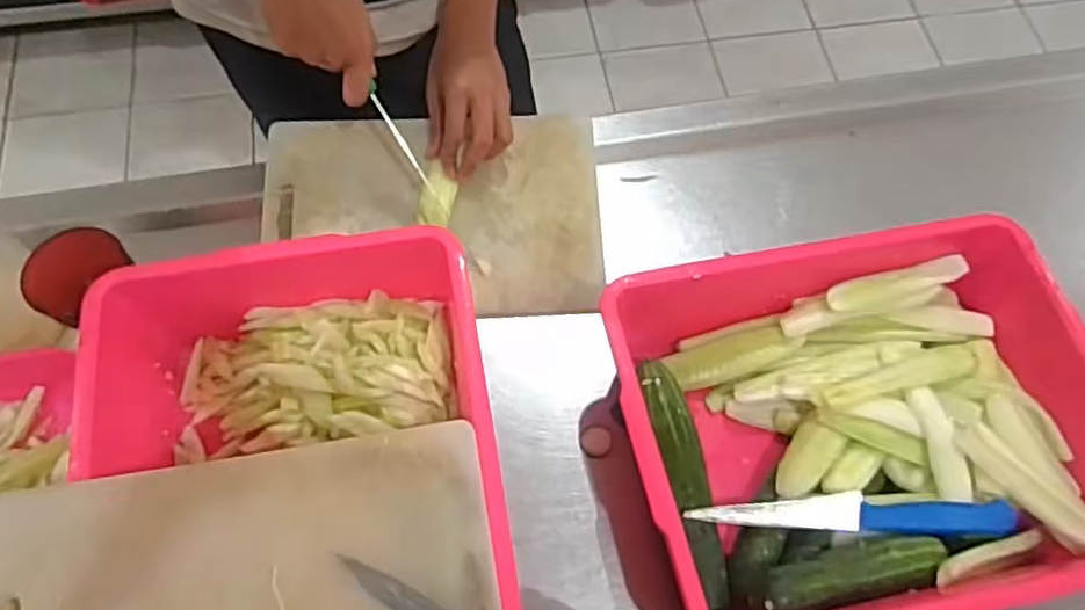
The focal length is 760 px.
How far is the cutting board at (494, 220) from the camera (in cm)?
79.7
